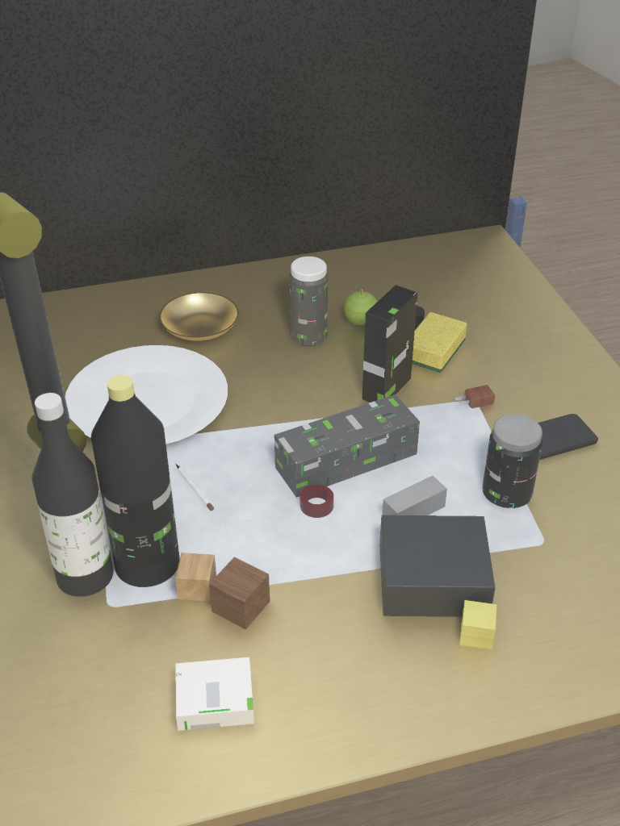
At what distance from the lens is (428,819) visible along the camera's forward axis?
2.069 metres

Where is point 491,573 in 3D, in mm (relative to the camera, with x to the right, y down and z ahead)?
(229, 203, 1311)

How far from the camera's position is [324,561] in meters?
1.407

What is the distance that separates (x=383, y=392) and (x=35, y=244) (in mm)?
663

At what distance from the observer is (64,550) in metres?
1.303

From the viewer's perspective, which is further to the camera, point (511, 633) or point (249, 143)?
point (249, 143)

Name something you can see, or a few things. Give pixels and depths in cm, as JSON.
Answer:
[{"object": "box", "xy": [433, 565], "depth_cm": 132.2}]

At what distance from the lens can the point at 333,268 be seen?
77.63 inches

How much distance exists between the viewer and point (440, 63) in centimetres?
183.8

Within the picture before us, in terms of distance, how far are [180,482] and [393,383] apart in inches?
14.93

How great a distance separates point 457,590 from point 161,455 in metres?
0.406

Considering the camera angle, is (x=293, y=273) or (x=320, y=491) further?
(x=293, y=273)

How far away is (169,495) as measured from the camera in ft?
4.296

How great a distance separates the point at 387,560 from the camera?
132.9 cm

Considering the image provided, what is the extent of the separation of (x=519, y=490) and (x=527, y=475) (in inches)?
1.12

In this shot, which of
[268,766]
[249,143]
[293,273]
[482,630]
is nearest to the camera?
[268,766]

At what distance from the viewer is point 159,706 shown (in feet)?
4.043

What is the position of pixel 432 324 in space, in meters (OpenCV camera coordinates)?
(0.208, -0.151, 1.767)
